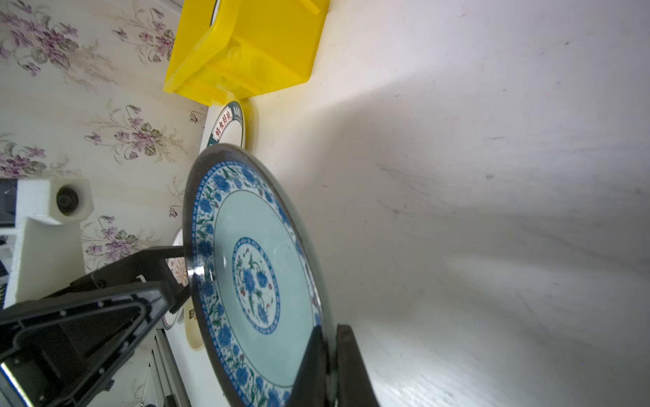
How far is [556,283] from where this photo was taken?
0.09 meters

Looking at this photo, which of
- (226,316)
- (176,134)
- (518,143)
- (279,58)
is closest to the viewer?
(518,143)

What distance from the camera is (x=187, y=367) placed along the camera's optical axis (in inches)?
15.07

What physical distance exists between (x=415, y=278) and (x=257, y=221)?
0.09 meters

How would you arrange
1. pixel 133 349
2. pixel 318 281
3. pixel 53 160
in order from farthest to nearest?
pixel 53 160
pixel 133 349
pixel 318 281

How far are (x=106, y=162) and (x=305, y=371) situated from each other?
653mm

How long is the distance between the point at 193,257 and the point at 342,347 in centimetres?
15.2

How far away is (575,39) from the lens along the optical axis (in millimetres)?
100

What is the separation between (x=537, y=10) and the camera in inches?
4.44

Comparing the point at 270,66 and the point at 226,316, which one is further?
the point at 270,66

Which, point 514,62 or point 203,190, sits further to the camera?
point 203,190

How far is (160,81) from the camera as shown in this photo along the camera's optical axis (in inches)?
22.36

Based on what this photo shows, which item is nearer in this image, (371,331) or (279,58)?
(371,331)

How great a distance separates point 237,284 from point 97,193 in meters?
0.55

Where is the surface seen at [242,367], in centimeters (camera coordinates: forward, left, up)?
(15.7, 5.4, -10.0)

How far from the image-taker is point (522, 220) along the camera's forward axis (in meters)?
0.10

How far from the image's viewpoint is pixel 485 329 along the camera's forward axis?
10.7cm

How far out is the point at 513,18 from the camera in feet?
0.39

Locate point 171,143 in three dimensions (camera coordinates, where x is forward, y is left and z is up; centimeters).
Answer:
(58.8, 37.6, 13.7)

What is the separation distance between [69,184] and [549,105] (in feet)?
1.00

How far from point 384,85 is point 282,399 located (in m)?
0.20

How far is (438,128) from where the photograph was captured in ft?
0.46

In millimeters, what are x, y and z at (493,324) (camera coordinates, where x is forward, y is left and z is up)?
(105, -75, -51)
